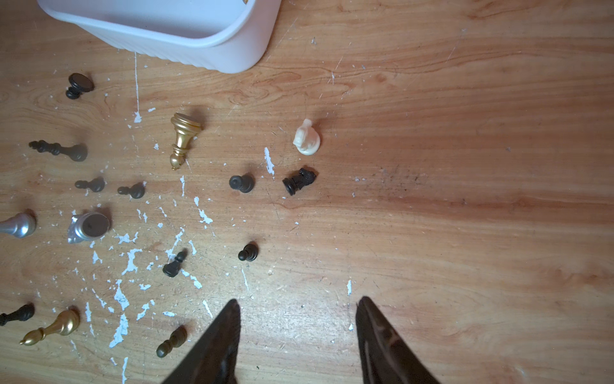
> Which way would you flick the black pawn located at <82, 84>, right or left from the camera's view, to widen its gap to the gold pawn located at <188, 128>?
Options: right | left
left
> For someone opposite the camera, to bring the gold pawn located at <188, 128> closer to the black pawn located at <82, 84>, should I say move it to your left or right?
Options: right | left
right
